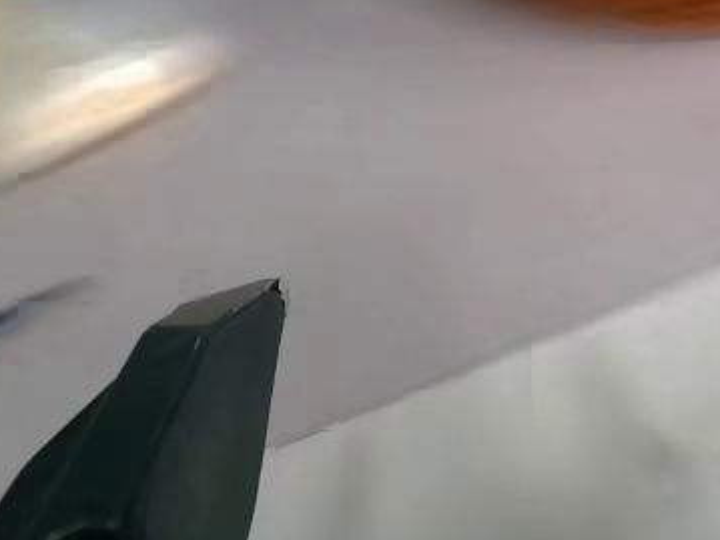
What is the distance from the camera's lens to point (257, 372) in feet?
0.317

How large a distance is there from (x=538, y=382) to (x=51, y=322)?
0.458 ft

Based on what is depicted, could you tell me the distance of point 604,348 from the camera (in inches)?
7.74

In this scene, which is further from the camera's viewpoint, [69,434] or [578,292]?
[578,292]

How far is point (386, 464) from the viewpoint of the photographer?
0.182 meters

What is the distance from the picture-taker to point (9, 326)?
239 mm

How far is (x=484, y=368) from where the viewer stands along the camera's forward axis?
0.649ft

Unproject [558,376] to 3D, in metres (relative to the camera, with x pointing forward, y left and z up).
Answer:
(0.192, -0.049, -0.027)

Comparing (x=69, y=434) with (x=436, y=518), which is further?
(x=436, y=518)

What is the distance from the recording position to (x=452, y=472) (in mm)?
178

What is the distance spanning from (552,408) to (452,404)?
2.4 centimetres

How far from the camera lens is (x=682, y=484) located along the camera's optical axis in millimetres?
164

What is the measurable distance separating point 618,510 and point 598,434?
20 mm

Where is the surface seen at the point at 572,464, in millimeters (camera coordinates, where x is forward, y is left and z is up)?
(173, -48, -44)

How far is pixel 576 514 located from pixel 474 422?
1.33 inches

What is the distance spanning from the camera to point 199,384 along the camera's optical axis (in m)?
0.076

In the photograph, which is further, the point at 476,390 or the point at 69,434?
the point at 476,390

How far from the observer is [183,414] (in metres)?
0.072

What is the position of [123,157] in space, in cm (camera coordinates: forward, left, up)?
(29.8, 8.5, 4.1)

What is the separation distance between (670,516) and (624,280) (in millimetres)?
75
